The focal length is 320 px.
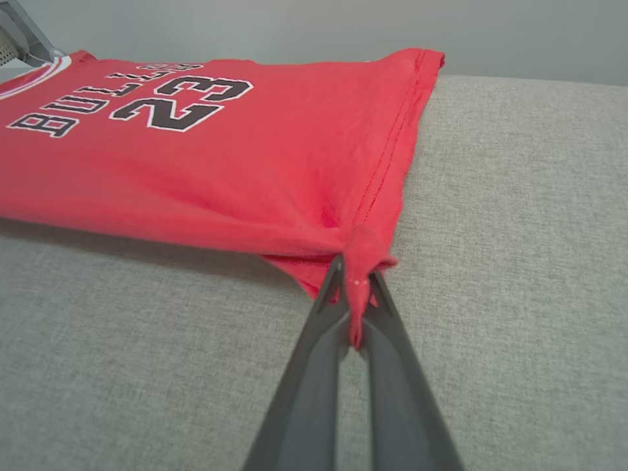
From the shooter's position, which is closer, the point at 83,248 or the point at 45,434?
the point at 45,434

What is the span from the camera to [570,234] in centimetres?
14.2

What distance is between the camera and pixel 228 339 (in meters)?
0.141

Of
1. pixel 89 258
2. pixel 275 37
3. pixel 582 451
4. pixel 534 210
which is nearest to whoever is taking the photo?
pixel 582 451

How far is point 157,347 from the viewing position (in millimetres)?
145

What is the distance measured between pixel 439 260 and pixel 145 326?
13.7 centimetres

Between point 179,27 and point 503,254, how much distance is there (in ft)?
1.698

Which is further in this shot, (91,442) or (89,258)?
(89,258)

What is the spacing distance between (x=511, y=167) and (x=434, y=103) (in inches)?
2.74

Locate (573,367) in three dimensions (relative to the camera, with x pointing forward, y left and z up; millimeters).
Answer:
(114, -100, -51)

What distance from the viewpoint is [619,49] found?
30.9 cm

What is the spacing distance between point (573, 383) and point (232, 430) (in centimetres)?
13.0

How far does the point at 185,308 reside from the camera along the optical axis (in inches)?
5.97

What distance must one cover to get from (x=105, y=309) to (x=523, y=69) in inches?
18.37

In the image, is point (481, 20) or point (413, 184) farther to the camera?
point (481, 20)

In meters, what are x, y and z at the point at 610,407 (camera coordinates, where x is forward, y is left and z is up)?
(0.105, -0.108, -0.063)

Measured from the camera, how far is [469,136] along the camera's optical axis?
0.184 meters

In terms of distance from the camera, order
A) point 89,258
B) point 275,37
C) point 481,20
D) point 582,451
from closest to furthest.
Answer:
point 582,451
point 89,258
point 481,20
point 275,37

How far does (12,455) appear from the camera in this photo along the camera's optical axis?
0.131 meters

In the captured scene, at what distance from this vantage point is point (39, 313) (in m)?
0.163

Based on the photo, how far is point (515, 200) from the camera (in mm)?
156

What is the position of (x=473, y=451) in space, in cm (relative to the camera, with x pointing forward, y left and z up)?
(10.7, -5.6, -7.6)

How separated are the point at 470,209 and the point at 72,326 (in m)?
0.199
